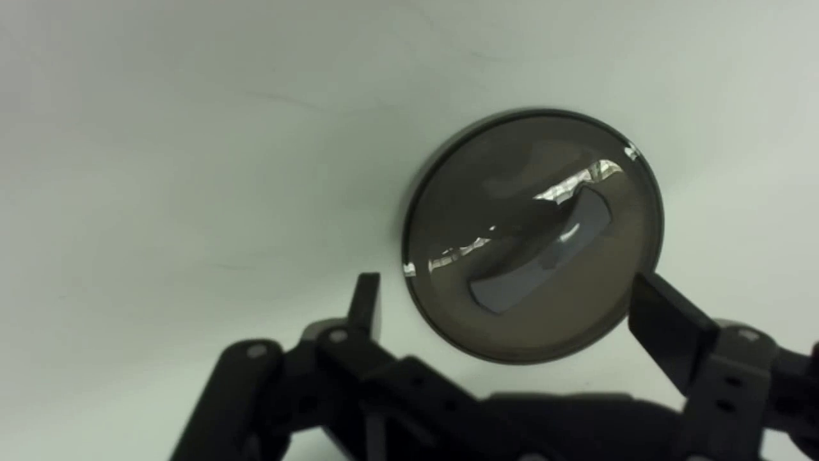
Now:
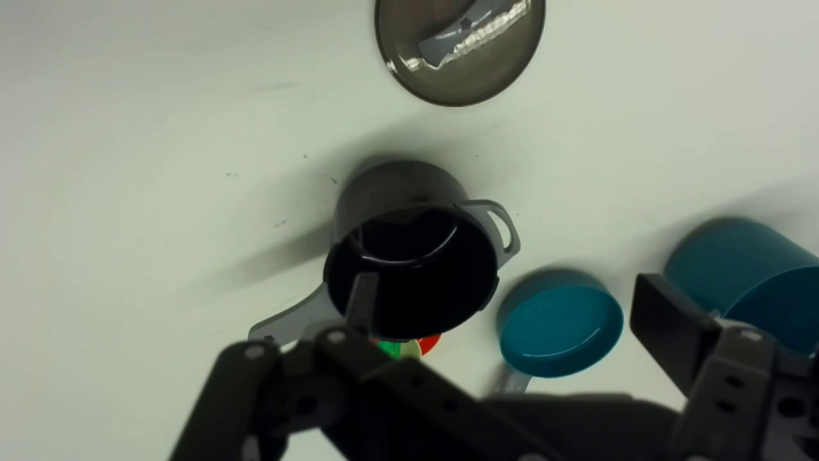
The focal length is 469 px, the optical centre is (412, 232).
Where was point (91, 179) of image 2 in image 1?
out of view
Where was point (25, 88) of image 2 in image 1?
out of view
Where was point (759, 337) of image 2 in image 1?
on the gripper
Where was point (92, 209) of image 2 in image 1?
out of view
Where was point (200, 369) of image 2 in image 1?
out of view
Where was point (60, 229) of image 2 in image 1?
out of view
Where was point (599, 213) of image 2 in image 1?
out of view
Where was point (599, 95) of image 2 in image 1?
hidden
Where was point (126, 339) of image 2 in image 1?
out of view
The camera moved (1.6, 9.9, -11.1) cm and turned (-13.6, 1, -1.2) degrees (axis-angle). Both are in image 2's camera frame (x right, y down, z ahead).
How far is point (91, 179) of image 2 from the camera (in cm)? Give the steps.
Match in image 1: out of view, so can't triangulate
Estimated depth ≈ 34.6 cm
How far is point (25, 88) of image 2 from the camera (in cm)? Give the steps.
Match in image 1: out of view, so can't triangulate
Estimated depth ≈ 31.1 cm
